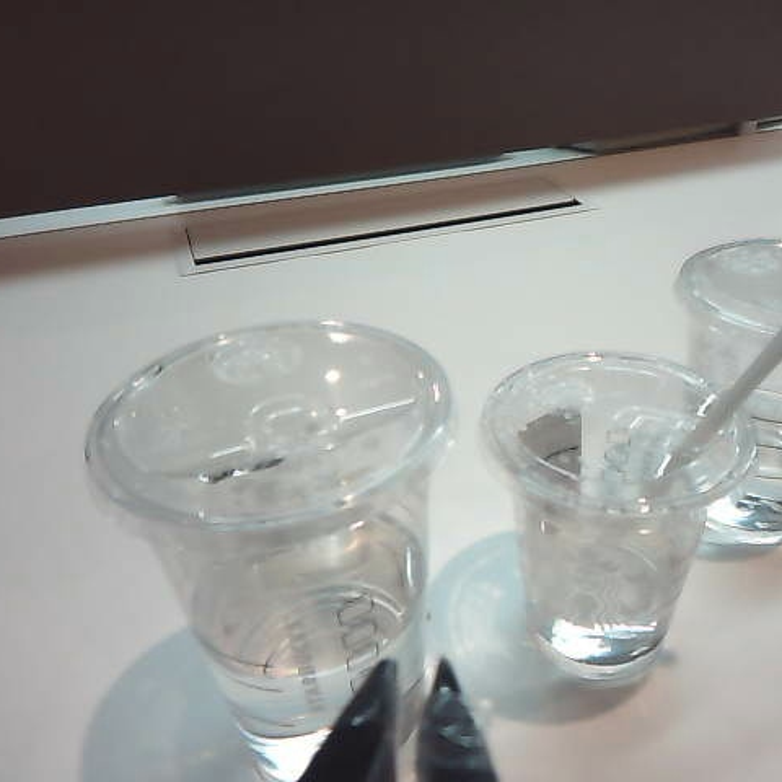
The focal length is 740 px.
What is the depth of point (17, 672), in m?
0.300
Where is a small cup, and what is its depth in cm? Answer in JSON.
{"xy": [580, 427], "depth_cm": 26.1}
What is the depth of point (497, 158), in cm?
87.0
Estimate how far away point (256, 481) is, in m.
0.174
